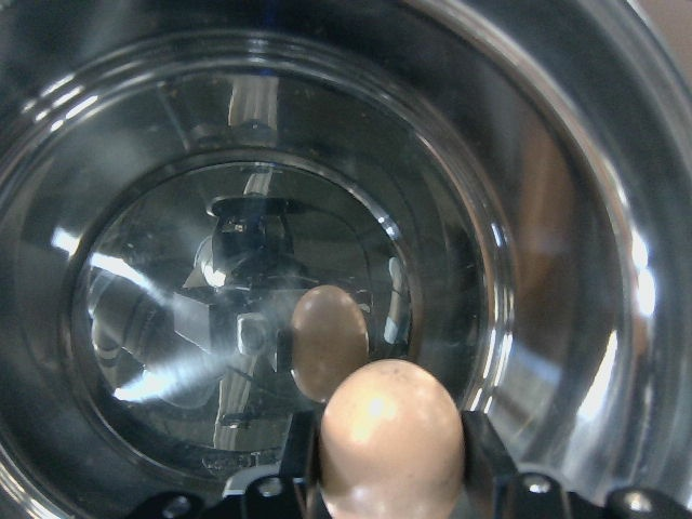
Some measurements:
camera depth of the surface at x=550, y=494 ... 4.2 inches
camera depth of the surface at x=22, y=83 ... 5.1 inches
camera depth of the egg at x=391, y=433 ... 5.1 inches
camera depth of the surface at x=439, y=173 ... 7.2 inches
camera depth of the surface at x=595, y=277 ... 6.1 inches
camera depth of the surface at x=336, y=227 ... 7.6 inches
